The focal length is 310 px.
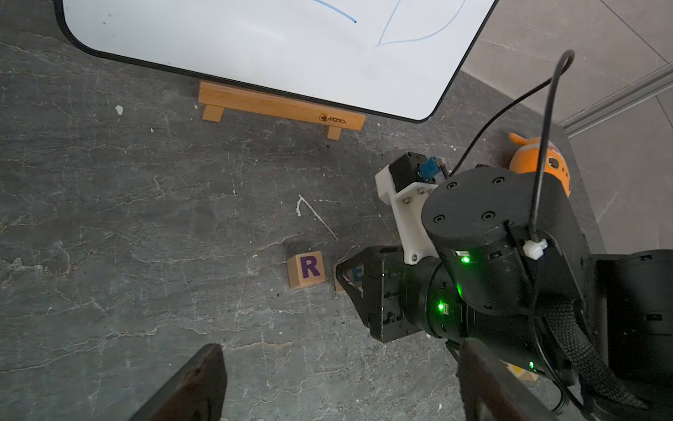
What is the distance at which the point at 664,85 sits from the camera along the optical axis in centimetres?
67.3

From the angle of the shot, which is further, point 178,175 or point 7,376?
point 178,175

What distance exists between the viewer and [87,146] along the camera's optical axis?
281mm

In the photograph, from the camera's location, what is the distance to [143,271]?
10.81 inches

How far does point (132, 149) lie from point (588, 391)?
0.382m

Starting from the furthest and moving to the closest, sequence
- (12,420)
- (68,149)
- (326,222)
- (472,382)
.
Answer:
(326,222), (68,149), (12,420), (472,382)

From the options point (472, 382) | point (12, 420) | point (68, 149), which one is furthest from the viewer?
point (68, 149)

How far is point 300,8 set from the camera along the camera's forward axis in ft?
0.941

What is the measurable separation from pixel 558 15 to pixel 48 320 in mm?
838

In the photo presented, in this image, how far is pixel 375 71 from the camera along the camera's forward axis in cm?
35.7

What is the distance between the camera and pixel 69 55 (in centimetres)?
29.6

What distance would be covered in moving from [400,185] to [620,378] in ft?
0.578

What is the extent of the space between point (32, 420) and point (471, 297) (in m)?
0.303

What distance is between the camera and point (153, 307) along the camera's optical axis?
0.271 metres

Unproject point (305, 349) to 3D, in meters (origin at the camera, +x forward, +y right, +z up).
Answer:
(0.319, -0.030, -0.130)

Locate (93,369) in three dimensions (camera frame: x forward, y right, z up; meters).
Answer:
(0.243, -0.184, -0.112)

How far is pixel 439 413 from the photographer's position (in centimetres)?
36.7

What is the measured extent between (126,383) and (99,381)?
1.8cm

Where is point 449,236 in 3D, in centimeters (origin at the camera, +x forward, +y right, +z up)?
(16.1, 6.0, -1.2)

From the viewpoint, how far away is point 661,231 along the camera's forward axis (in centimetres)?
66.4

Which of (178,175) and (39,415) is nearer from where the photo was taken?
(39,415)

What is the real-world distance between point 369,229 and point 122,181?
0.888 ft
